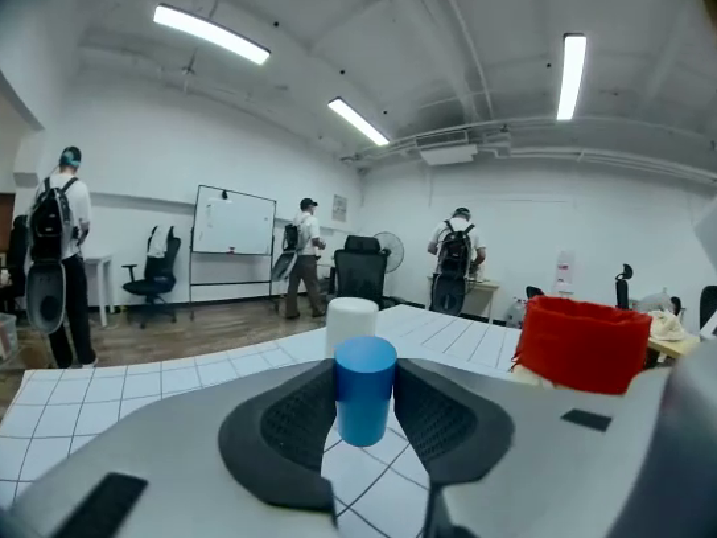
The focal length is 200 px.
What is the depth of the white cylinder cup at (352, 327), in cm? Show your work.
Actual span ≈ 5.7 cm
Edges: (326, 327), (375, 327)
Apparent span = 375 − 326 = 49 px
Distance from the camera = focal length × actual span / apparent span = 200 × 5.7 / 49 = 23.3 cm
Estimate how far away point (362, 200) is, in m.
4.858
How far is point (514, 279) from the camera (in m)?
2.846
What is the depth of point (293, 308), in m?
2.667
